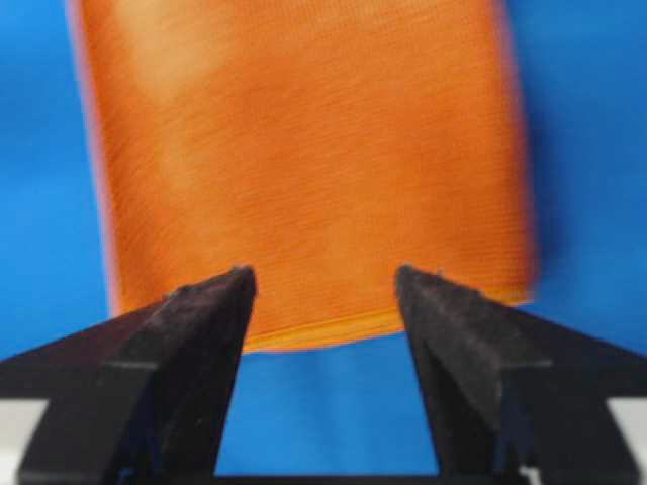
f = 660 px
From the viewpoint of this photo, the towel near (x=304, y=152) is 226 mm away.
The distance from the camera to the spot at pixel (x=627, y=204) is 208 mm.
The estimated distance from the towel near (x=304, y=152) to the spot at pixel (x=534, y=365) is 155 mm.
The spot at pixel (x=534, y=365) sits 82 mm from the camera.
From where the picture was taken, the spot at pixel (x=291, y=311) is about 225 mm away.
